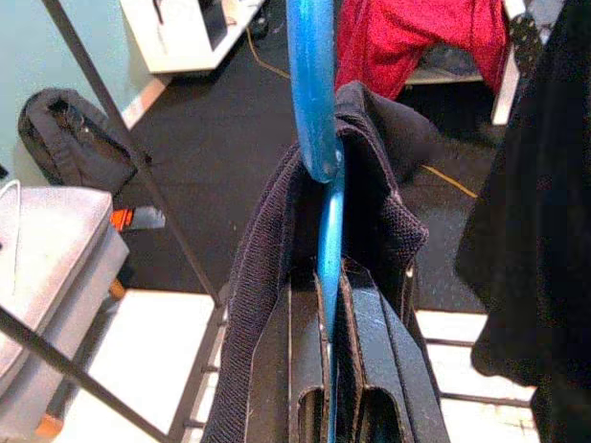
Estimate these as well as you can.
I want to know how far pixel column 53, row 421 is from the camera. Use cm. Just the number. 89.0
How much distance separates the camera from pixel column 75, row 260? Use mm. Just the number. 821
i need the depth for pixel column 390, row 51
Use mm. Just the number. 1118
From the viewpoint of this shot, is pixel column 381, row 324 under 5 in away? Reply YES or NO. YES
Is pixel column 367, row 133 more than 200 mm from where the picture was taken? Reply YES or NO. NO
